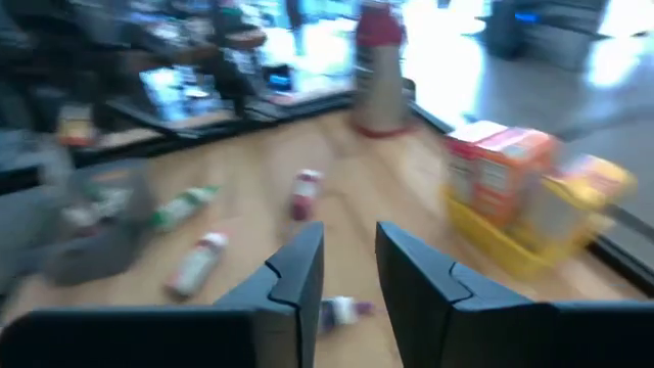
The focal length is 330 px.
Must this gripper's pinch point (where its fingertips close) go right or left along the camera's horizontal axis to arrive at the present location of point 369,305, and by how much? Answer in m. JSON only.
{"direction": "right", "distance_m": 0.038}

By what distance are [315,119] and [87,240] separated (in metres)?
0.511

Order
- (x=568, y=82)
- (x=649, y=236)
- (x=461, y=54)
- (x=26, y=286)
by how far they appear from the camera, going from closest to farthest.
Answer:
(x=26, y=286) < (x=649, y=236) < (x=568, y=82) < (x=461, y=54)

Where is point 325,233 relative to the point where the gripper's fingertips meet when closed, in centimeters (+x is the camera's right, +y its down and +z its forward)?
(-1.0, 5.7, 37.0)

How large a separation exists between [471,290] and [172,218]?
528 millimetres

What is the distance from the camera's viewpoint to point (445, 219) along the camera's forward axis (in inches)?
18.54

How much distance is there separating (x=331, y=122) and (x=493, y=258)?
0.468 m

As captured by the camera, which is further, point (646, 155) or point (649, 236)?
point (646, 155)

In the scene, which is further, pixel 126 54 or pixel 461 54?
pixel 461 54

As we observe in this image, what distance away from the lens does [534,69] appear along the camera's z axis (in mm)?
2880

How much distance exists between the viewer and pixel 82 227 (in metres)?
0.518

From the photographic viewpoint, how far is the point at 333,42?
4029mm

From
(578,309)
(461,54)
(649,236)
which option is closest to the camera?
(578,309)

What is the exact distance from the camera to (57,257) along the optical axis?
417mm

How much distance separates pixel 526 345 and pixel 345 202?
488mm

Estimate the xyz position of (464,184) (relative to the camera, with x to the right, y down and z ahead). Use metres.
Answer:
(0.169, 0.005, 0.404)

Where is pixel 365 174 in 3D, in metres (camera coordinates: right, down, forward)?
(0.070, -0.011, 0.583)

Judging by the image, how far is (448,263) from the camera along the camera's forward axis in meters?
0.075

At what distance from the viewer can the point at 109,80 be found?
1.251ft

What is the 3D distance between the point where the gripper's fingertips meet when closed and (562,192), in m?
0.287

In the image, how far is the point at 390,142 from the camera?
0.654 m

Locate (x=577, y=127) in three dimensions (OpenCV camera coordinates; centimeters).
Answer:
(160.1, -33.7, 208.5)

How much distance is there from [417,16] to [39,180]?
170.56 inches

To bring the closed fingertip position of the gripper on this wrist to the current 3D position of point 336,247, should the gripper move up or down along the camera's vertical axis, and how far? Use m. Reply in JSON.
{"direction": "down", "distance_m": 0.073}

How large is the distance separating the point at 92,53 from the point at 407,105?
0.518 m

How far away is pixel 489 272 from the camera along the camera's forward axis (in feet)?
1.285

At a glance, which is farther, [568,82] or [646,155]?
[568,82]
